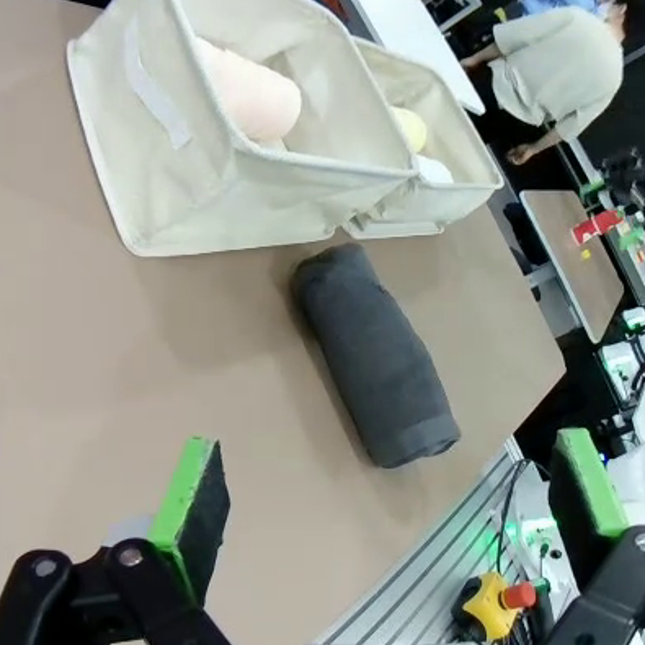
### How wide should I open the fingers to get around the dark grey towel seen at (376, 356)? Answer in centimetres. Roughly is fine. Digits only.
8

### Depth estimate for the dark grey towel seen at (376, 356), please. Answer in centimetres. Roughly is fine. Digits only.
51

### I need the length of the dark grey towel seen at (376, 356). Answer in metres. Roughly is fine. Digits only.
0.20

